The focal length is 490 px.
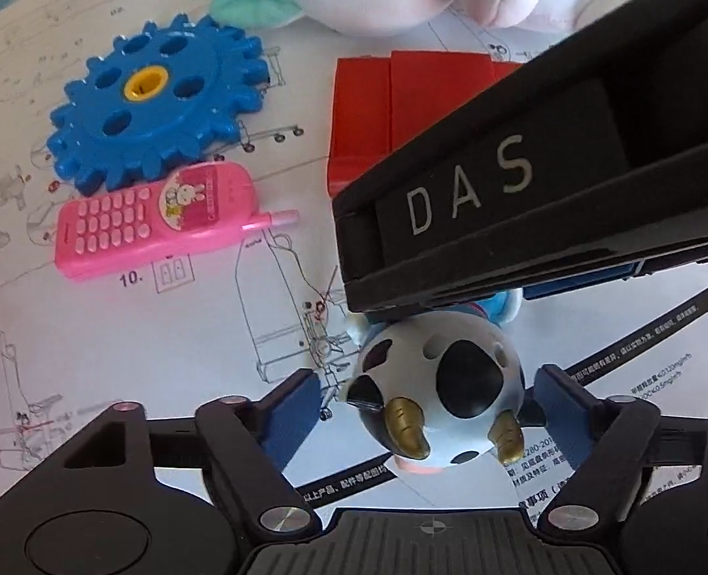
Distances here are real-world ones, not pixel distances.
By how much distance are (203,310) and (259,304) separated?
2.2 cm

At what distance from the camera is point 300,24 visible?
24.3cm

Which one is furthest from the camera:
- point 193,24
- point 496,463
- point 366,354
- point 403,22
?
point 193,24

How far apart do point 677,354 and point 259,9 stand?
0.837ft

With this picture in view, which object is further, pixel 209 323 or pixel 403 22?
pixel 403 22

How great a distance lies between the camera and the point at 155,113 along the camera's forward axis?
0.203 metres

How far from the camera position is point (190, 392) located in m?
0.170

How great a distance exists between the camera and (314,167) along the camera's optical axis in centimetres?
20.5

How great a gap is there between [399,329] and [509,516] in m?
0.067

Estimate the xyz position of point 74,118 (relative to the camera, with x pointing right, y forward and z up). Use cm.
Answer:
(-14.6, 21.1, 8.2)

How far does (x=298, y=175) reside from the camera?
20.3 centimetres

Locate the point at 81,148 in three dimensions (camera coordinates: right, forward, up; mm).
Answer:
(-133, 202, 62)

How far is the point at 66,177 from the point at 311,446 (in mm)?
168

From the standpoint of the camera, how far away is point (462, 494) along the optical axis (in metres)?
0.153

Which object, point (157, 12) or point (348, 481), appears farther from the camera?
point (157, 12)

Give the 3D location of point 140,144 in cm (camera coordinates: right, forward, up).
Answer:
(-9.8, 19.9, 6.2)

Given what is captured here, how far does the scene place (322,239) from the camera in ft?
0.628

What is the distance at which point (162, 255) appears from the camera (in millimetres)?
187

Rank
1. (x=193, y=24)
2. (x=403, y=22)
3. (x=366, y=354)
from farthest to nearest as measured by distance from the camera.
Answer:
(x=193, y=24) → (x=403, y=22) → (x=366, y=354)

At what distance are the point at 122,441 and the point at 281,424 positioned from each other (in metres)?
0.038

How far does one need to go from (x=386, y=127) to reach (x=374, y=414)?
0.392ft

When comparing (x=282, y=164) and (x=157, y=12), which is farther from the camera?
(x=157, y=12)

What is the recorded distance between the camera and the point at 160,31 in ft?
0.758
